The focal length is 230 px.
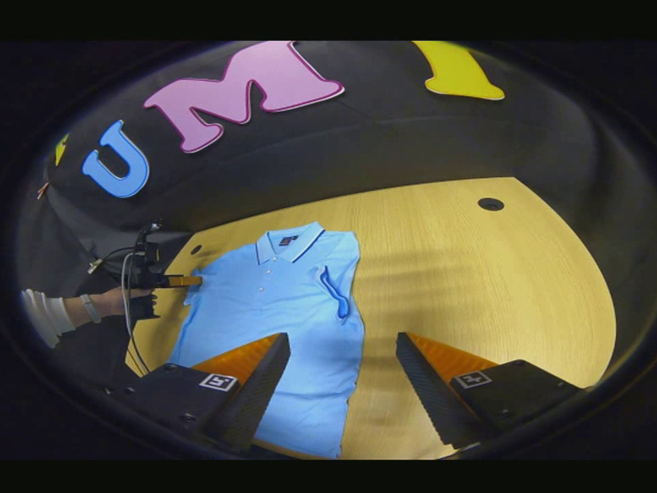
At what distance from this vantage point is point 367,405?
0.21 metres

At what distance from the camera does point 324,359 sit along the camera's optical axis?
274 millimetres

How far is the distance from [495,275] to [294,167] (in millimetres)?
492

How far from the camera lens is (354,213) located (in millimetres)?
512

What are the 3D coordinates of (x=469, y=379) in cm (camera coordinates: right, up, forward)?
(5.9, -6.4, 6.2)

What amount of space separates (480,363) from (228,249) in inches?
24.90

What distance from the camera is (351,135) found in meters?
0.41

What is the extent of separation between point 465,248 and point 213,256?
2.100 feet

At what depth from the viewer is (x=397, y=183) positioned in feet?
1.73

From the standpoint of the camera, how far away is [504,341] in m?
0.20

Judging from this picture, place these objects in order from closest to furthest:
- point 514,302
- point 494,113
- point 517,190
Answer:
point 514,302, point 494,113, point 517,190

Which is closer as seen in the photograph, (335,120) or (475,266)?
(475,266)

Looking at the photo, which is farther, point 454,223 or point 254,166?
point 254,166

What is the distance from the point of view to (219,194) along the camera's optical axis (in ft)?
1.87

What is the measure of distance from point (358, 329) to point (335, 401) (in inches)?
4.95

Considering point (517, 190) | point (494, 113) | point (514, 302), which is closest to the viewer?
point (514, 302)

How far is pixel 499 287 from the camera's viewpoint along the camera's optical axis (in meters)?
0.25

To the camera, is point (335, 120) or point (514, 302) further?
point (335, 120)

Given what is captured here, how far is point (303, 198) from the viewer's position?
597 mm

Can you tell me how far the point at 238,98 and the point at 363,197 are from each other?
1.336 feet

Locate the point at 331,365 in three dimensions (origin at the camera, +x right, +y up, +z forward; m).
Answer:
(0.002, -0.189, 0.263)

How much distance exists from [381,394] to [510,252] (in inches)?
13.04

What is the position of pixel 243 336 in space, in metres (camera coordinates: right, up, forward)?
(-0.158, -0.184, 0.347)
